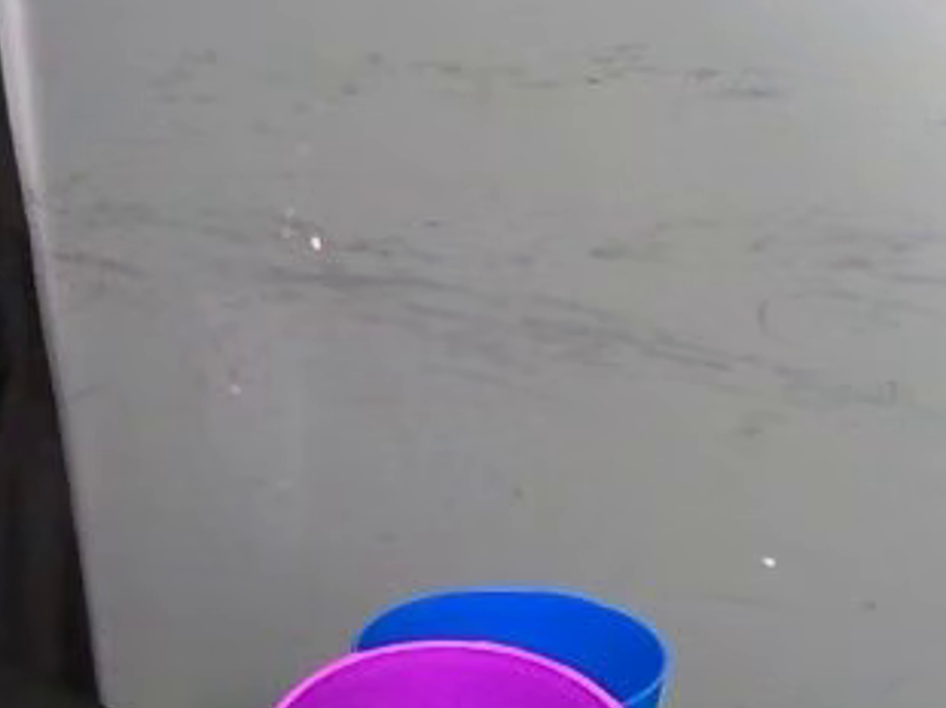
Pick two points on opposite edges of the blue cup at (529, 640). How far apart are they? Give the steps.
Actual size ≈ 6.0 cm
Edge pixels: (404, 603), (664, 681)
Apparent size = √((664 − 404)² + (681 − 603)²) = 271 px
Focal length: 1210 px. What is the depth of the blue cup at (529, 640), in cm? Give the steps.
Depth = focal length × actual size ÷ apparent size = 1210 × 6.0 ÷ 271 = 26.8 cm
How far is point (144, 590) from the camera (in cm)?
102.9
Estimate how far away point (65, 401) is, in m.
1.039
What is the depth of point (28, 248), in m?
1.003
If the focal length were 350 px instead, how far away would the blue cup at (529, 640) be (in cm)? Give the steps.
Depth = focal length × actual size ÷ apparent size = 350 × 6.0 ÷ 271 = 7.7 cm
